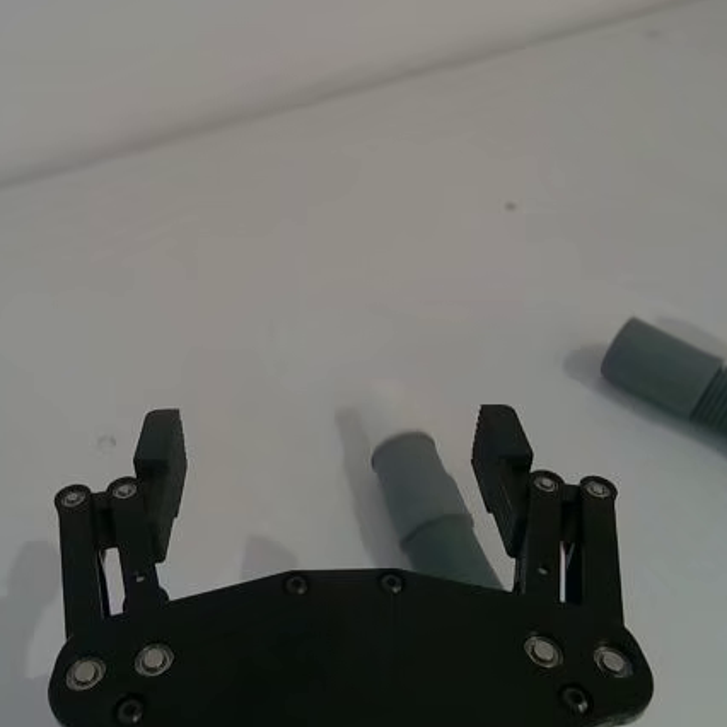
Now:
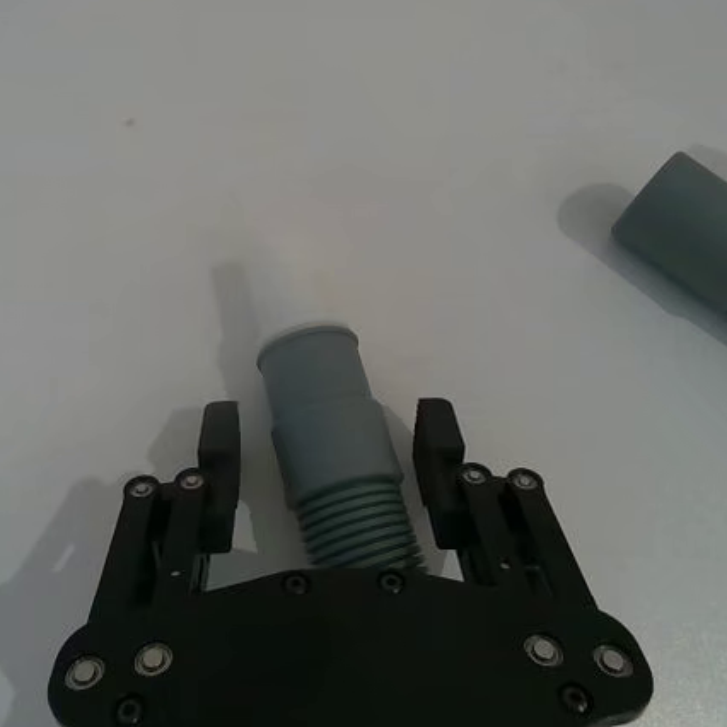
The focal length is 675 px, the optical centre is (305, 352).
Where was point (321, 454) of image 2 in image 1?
[424, 542]
